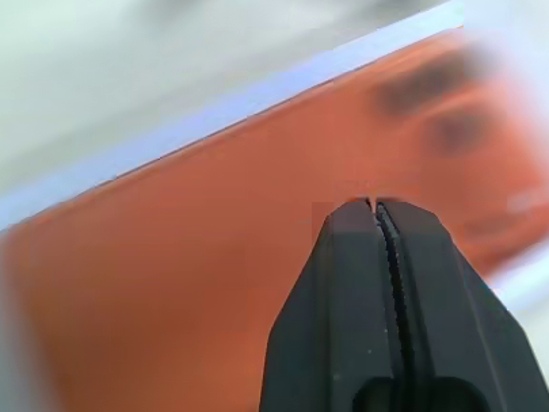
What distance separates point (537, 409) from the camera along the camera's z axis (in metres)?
0.058

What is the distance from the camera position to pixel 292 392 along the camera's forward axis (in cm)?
6.1

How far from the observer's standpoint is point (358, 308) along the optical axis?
0.066 metres

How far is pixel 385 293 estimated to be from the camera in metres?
0.071

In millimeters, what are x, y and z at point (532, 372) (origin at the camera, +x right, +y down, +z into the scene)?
(30, 20, 61)

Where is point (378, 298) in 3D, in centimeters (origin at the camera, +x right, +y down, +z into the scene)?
(1.3, 1.2, 6.7)

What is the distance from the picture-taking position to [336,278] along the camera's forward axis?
6.9 centimetres

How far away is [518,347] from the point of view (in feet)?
0.208

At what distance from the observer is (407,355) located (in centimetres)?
6.3

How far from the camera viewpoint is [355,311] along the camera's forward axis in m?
0.066

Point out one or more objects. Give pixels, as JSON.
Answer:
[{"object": "blurred orange phone", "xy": [281, 263]}]
